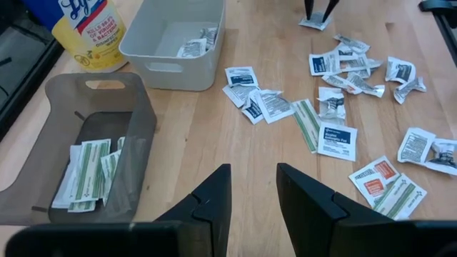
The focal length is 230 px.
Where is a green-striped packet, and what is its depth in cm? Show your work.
Position in the image: (307, 118)
Edges: (300, 129), (320, 120)
Apparent size = √((320 - 300)² + (129 - 120)²) = 22 px
Real size ≈ 3.3 cm
Distance = focal length · real size / apparent size = 230 · 3.3 / 22 = 34.5 cm
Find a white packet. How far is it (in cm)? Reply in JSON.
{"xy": [193, 49], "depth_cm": 41.4}
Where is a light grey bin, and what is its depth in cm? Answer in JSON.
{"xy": [170, 21], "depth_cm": 47.5}
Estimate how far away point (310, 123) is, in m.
0.34
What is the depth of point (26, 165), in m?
0.28
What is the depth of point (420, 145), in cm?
30.7
